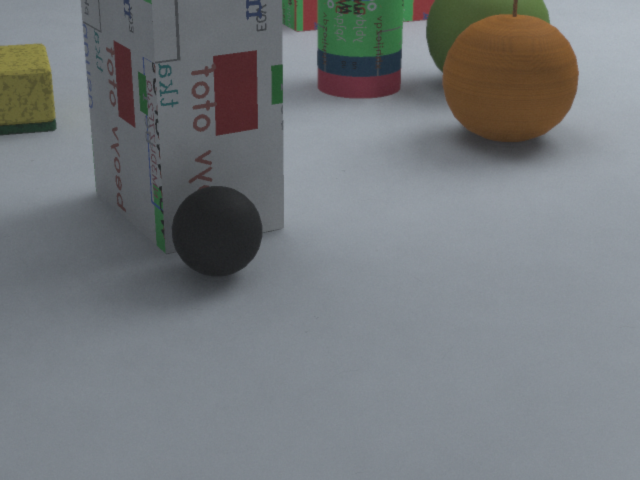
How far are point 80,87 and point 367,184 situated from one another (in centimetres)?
26.8

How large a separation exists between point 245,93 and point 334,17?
0.808 ft

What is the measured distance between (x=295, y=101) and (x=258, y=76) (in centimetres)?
23.9

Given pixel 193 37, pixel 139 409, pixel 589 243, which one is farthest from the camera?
pixel 589 243

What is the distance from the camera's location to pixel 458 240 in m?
0.53

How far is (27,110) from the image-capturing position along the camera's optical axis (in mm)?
675

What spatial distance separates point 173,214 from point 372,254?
93 mm

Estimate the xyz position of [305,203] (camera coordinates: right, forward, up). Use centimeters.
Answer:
(-0.7, 57.7, 1.9)

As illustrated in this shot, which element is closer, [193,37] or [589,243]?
[193,37]

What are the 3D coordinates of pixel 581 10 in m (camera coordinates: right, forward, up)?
(0.237, 1.016, 0.208)

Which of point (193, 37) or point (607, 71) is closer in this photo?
point (193, 37)

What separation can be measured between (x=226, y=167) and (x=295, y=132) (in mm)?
174

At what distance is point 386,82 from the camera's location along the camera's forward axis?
2.476ft

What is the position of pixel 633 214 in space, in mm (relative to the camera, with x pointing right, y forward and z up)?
(158, 565, 13)

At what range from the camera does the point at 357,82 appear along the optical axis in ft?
2.46

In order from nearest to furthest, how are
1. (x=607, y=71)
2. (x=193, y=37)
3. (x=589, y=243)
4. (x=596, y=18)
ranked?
1. (x=193, y=37)
2. (x=589, y=243)
3. (x=607, y=71)
4. (x=596, y=18)

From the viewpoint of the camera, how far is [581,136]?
68.1 centimetres

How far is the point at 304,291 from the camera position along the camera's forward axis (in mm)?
483

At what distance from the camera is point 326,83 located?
2.493 feet

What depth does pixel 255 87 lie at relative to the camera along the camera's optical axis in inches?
20.08

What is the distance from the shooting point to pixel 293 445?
375 mm

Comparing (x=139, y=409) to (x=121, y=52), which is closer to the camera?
(x=139, y=409)

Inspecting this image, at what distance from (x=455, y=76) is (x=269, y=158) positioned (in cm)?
16.5
